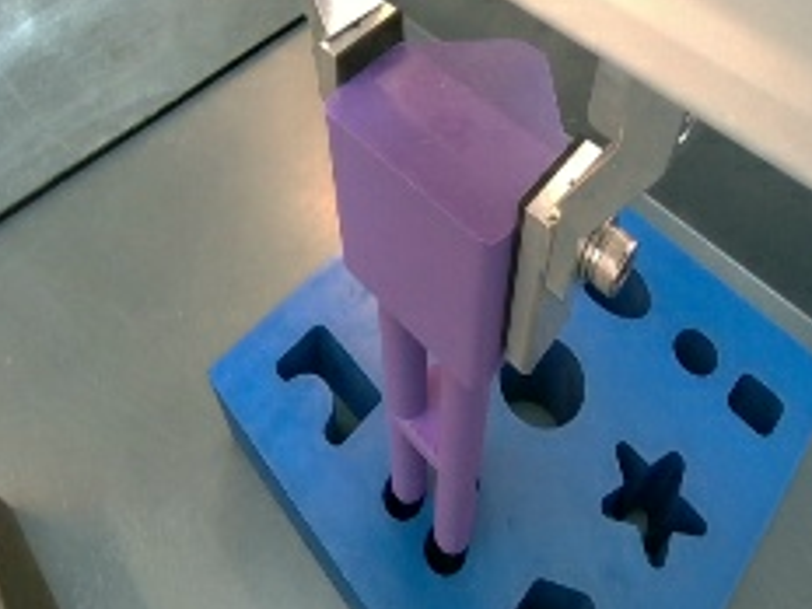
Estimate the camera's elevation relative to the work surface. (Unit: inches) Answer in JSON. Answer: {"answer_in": 10.8}
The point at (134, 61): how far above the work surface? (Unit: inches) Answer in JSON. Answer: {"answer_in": 1.0}
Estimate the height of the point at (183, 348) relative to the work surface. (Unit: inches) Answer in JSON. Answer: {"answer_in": 0.0}
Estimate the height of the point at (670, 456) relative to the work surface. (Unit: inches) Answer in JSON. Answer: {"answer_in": 1.8}
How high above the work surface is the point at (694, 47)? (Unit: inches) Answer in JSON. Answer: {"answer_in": 9.3}
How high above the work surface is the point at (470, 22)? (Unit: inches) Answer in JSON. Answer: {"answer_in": 0.7}
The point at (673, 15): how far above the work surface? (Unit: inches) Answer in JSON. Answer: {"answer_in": 9.3}
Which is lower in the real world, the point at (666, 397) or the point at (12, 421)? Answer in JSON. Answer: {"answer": "point at (12, 421)"}
